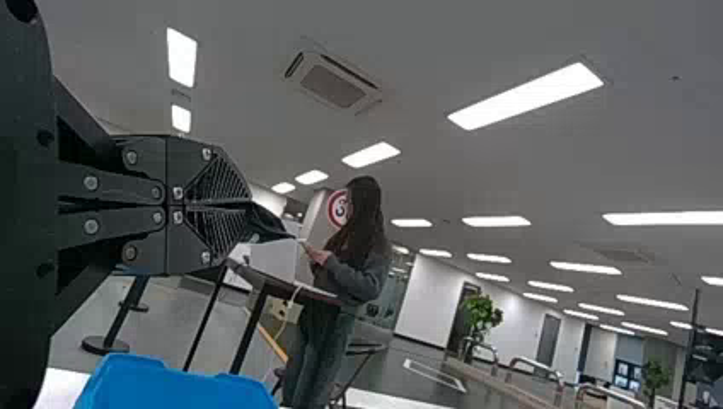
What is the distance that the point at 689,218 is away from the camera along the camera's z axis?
11.171ft

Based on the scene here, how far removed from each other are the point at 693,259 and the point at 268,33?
5.26 metres

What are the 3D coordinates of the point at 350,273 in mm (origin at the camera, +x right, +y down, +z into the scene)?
(-72, 316, 1659)

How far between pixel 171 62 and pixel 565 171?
13.176ft

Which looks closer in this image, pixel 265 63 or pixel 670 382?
pixel 265 63

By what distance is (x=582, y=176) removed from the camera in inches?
136.50

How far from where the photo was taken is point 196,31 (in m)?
3.16

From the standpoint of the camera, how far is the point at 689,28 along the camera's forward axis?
181.7 cm

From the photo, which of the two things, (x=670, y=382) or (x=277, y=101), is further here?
(x=670, y=382)

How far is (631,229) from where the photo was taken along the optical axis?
4.18 m

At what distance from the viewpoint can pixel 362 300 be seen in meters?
1.71

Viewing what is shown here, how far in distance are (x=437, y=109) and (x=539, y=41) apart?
1132 millimetres

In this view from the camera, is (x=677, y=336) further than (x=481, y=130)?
Yes

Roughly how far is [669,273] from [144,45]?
6881 mm

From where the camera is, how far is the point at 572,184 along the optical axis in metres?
3.69

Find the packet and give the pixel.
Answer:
[268, 225]

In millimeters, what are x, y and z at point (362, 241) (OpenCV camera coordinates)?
(-20, 185, 1799)

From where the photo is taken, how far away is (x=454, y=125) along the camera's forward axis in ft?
11.02
